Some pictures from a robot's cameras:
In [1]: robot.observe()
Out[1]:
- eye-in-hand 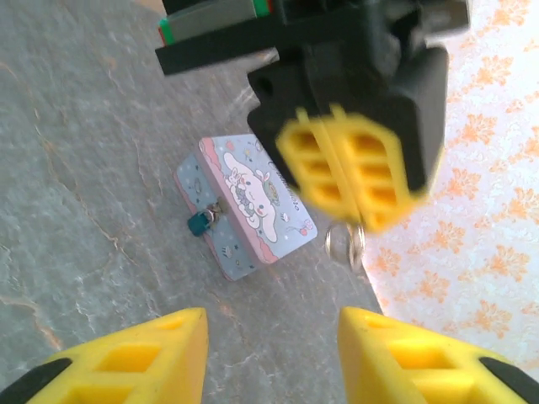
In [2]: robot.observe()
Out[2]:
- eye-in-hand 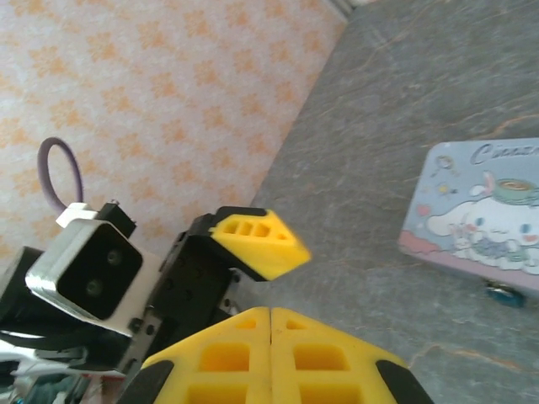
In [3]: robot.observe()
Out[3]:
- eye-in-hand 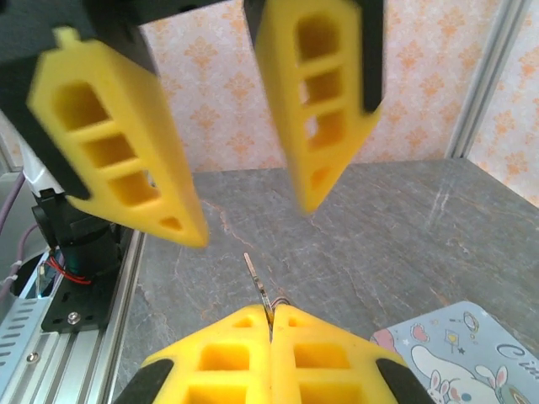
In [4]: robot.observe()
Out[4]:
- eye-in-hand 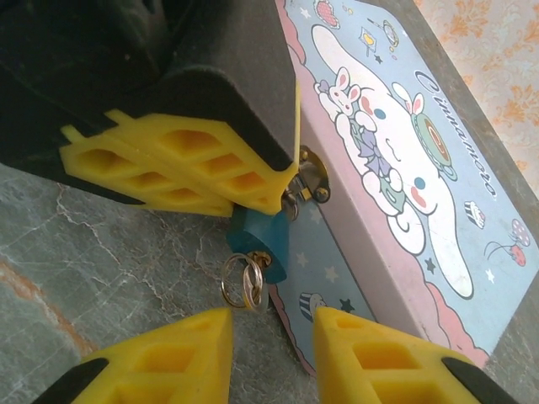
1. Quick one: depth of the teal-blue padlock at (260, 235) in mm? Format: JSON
{"value_mm": 96}
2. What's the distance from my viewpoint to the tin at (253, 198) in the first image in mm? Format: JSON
{"value_mm": 414}
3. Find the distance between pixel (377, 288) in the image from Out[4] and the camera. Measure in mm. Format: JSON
{"value_mm": 113}
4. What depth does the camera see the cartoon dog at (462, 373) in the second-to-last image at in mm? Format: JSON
{"value_mm": 267}
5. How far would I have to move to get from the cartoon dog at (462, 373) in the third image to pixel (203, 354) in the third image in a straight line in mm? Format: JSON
{"value_mm": 282}
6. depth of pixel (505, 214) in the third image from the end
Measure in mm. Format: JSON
{"value_mm": 278}
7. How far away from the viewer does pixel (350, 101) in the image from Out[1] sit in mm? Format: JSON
{"value_mm": 81}
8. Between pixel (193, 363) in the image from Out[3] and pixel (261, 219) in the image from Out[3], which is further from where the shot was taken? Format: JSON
{"value": "pixel (261, 219) in the image from Out[3]"}
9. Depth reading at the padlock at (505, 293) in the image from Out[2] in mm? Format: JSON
{"value_mm": 289}
